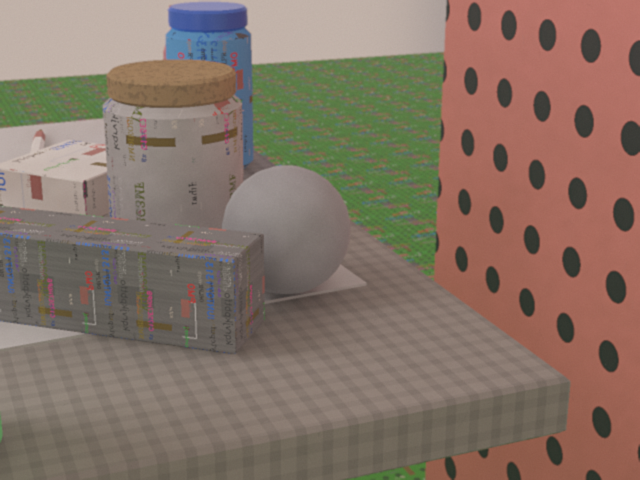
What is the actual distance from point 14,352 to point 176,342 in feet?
0.246

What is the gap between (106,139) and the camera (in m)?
0.609

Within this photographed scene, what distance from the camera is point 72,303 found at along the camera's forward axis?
1.651 ft

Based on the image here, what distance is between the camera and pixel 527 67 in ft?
2.874

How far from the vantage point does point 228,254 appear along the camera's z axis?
0.478 metres

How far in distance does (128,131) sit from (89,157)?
125 mm

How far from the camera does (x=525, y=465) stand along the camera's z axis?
0.957 metres

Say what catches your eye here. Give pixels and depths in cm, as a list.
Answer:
- jar (173, 141): 58.5 cm
- ball (292, 225): 51.7 cm

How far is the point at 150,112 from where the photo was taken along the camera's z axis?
22.97 inches

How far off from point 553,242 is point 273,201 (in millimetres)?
413

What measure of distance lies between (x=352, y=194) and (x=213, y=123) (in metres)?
2.680

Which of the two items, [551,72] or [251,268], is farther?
[551,72]

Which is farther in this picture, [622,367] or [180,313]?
[622,367]

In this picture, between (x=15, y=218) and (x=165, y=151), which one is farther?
(x=165, y=151)

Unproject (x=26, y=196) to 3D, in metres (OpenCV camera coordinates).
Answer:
(-0.187, -0.028, 0.676)

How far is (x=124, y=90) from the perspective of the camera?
58.6 centimetres

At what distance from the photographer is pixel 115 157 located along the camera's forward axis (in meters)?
0.602

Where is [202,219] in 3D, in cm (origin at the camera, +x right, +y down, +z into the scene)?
(-6.7, -1.2, 60.5)
